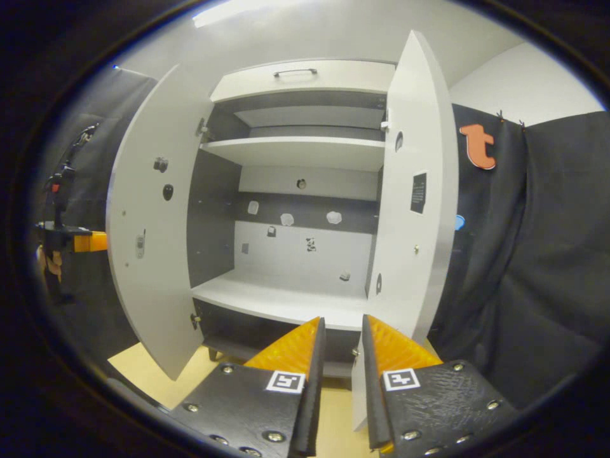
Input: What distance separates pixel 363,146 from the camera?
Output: It's roughly 33.8 cm from the lens.
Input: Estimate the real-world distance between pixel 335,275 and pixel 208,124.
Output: Looks like 60.7 cm.
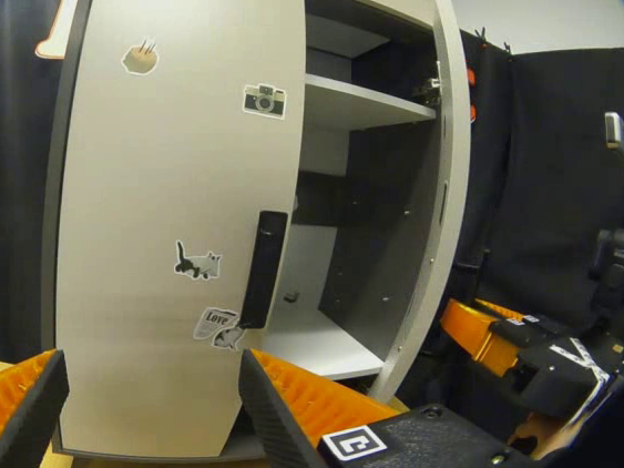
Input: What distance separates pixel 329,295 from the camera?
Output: It's roughly 79.6 cm from the lens.
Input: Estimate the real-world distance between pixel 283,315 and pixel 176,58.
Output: Looks like 60.5 cm.
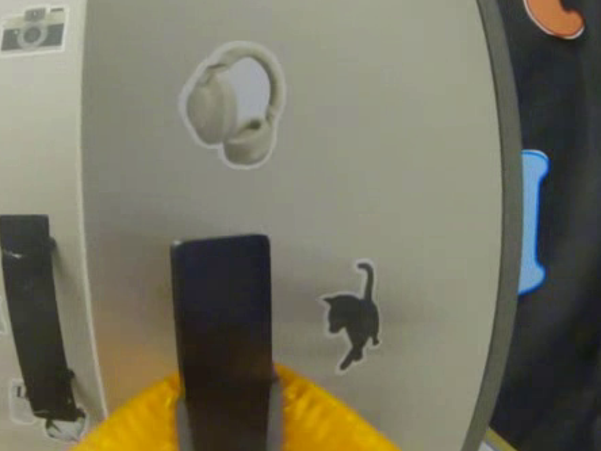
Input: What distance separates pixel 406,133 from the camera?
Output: It's roughly 19.9 cm from the lens.
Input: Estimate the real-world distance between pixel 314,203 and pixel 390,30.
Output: Looks like 10.6 cm.
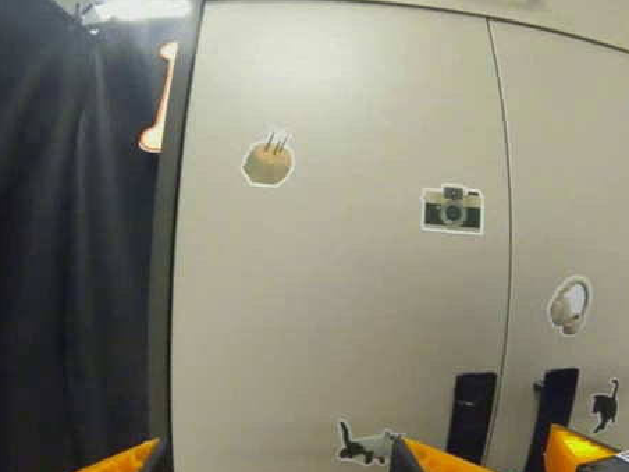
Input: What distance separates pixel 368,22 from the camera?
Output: It's roughly 33.5 cm from the lens.
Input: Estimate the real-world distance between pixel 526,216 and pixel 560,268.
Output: Looks like 5.4 cm.
